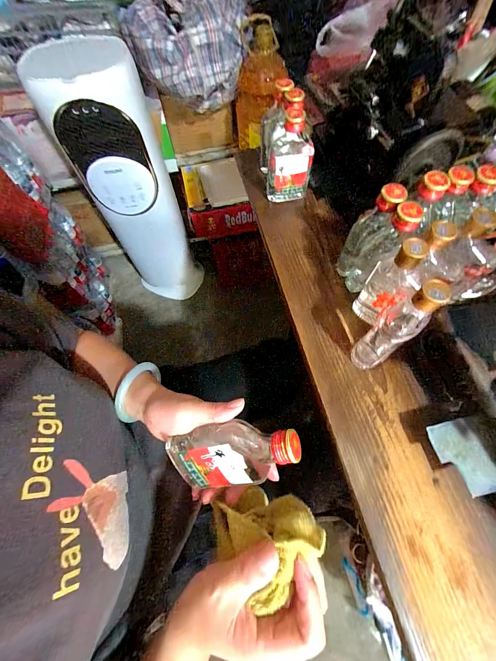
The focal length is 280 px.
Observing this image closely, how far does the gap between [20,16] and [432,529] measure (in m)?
1.31

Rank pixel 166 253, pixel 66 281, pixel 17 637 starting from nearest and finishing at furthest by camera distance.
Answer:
pixel 17 637, pixel 66 281, pixel 166 253

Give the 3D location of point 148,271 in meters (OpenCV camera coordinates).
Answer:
(-0.431, -0.258, 1.197)

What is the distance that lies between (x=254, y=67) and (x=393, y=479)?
1.05m

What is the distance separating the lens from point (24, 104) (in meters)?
0.80

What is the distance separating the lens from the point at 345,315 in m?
0.39

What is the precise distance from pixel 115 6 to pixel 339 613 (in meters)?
1.77

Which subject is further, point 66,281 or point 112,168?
point 66,281

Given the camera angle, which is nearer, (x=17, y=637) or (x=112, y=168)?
(x=17, y=637)

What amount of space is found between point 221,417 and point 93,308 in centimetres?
100.8

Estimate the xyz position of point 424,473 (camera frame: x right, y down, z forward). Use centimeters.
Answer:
(19.4, 15.8, 30.5)

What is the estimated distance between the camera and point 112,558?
0.24 metres

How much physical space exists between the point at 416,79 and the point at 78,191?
1.16 m

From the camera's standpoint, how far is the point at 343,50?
73.7 cm

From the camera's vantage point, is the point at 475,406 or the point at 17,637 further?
the point at 475,406

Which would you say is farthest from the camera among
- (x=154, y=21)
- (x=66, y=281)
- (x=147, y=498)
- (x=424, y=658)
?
(x=66, y=281)

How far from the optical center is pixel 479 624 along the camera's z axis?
25.2cm

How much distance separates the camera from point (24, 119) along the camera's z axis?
79.6 centimetres

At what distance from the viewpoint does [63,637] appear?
199 mm

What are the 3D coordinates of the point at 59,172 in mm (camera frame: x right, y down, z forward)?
(-661, -555, 969)

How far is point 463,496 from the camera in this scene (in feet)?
0.97

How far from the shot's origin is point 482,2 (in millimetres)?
674

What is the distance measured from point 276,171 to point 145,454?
0.46m
